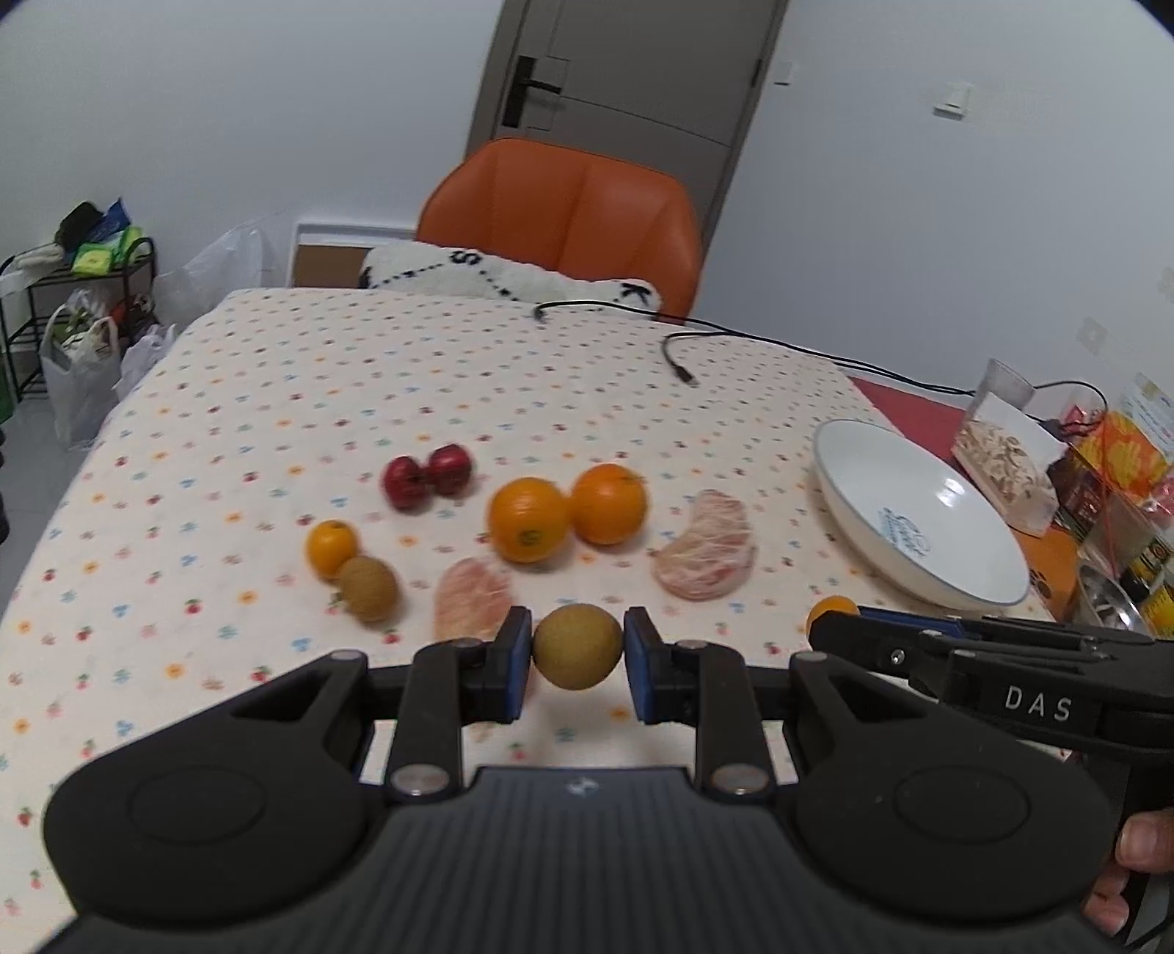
To grasp the peeled pomelo segment at pixel column 706, row 561, the gripper must open about 4 centimeters.
Comparing the yellow-brown round fruit at pixel column 577, row 641 with the peeled pomelo segment at pixel column 706, row 561, the nearer to the camera is the yellow-brown round fruit.
Seen from the camera, the white plate at pixel column 907, row 508 lies at a depth of 39 centimeters.
